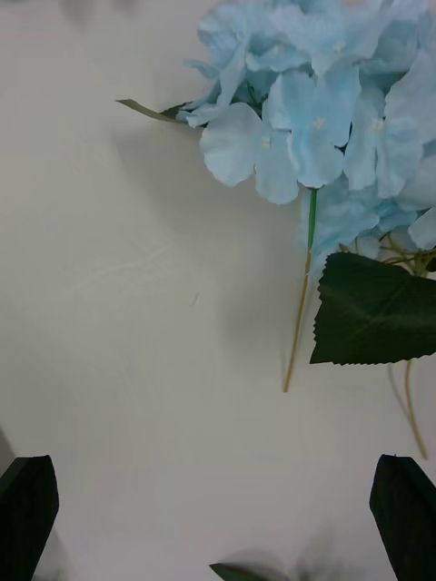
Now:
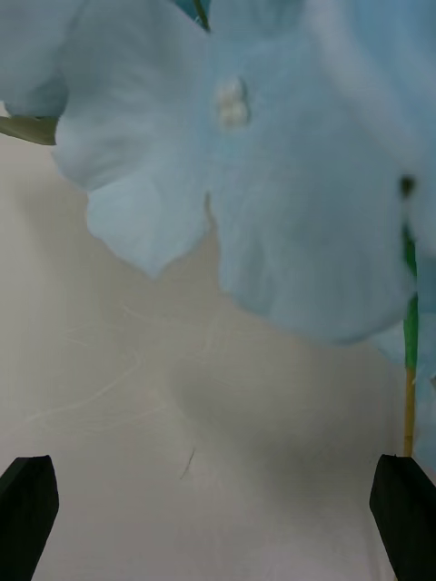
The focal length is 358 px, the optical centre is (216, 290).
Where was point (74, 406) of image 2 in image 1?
[131, 265]
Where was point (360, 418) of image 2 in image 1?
[285, 279]
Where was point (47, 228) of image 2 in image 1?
[128, 159]
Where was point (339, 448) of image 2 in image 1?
[273, 294]
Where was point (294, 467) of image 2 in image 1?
[249, 304]
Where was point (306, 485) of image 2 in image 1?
[254, 313]
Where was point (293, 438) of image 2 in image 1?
[251, 288]
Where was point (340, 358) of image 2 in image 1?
[279, 248]
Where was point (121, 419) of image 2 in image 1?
[158, 274]
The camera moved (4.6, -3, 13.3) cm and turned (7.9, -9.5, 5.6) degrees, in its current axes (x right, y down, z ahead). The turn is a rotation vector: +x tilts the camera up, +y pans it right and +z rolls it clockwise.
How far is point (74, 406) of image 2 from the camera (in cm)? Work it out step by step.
Same point in image 1: (131, 265)
Lens distortion: small
Without the rotation = (131, 265) rotated by (-7.9, 9.5, -5.6) degrees = (192, 320)
Shift in x = 192 - 74 = 118 px
Pixels from centre = 192 - 216 = -24 px
Depth = (focal length × move right - pixels from centre × move ahead) / shift = (358 × 4.6 - (-24) × 13.3) / 118 = (1646.8 - (-319.2)) / 118 = 1966 / 118 = 16.7 cm
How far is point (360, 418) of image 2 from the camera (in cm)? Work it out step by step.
Same point in image 1: (285, 279)
Lens distortion: small
Without the rotation = (285, 279) rotated by (-7.9, 9.5, -5.6) degrees = (351, 319)
Shift in y = 319 - 418 = -99 px
Pixels from centre = 319 - 290 = 29 px
Depth = (focal length × move down - pixels from centre × move ahead) / shift = (358 × (-3) - 29 × 13.3) / (-99) = (-1074 - 385.7) / (-99) = -1459.7 / (-99) = 14.7 cm
